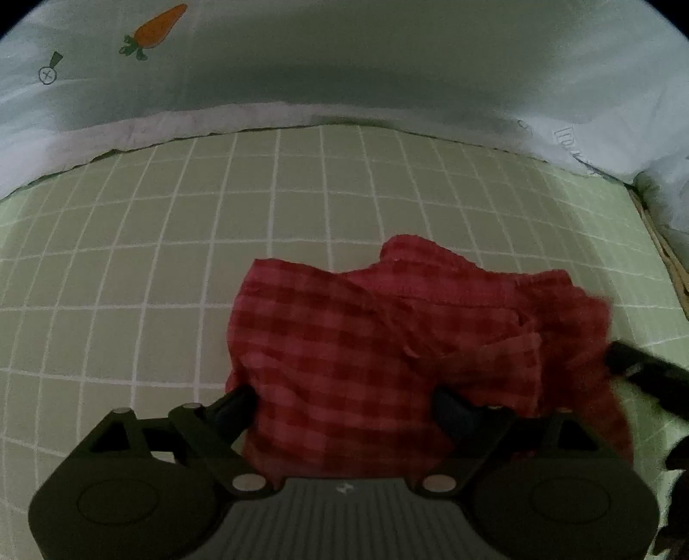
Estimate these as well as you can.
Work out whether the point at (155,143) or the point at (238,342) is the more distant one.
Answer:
The point at (155,143) is the farther one.
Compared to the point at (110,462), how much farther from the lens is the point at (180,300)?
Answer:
Close to 12.0 cm.
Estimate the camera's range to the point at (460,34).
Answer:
The point at (460,34) sits about 25.4 cm away.
